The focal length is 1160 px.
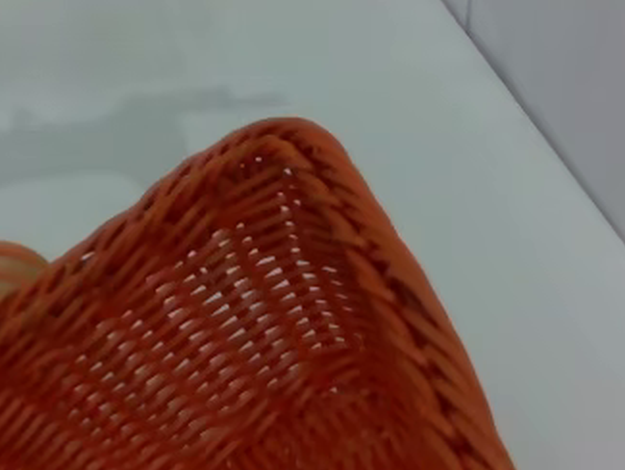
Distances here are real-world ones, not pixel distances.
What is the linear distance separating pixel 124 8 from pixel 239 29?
79 millimetres

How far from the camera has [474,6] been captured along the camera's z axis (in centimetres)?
67.1

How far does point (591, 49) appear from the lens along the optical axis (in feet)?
1.78

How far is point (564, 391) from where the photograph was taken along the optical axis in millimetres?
480

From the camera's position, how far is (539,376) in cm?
48.7

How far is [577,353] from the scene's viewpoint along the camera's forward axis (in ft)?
1.63

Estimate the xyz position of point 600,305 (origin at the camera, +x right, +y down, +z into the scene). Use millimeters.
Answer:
(127, 31, 520)

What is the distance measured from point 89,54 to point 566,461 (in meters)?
0.38

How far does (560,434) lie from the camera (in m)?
0.46

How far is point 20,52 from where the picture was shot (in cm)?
69.1

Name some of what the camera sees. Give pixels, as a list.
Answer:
- basket [229, 418]

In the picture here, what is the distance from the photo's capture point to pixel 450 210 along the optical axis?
0.57 meters

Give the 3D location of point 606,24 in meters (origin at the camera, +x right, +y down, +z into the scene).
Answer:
(0.131, -0.094, 0.525)

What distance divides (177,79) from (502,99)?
18.5 centimetres
